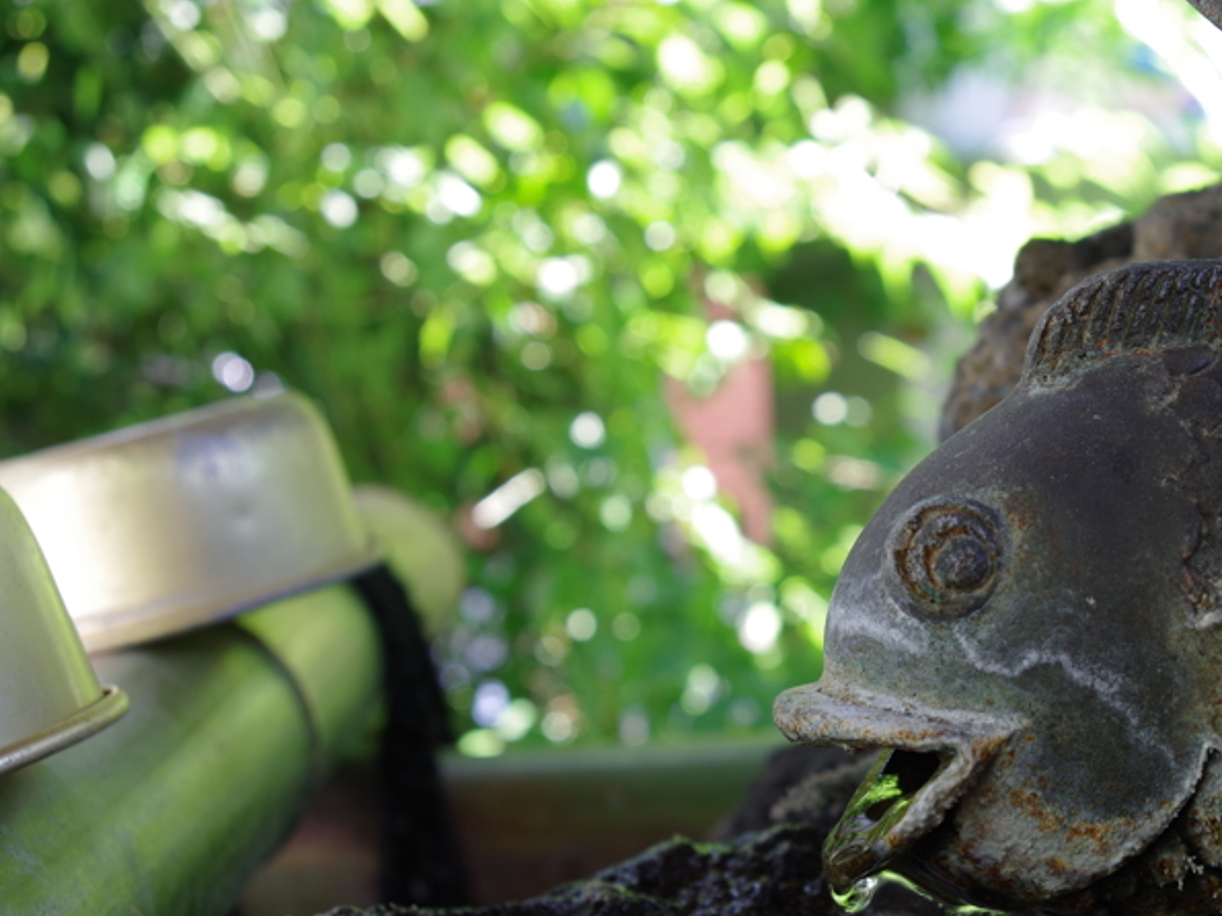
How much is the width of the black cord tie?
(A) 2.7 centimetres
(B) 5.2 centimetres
A
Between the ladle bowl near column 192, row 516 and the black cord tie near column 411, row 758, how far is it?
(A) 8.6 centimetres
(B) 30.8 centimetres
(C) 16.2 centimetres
C
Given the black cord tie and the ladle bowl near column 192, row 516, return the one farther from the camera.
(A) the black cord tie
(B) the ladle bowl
A
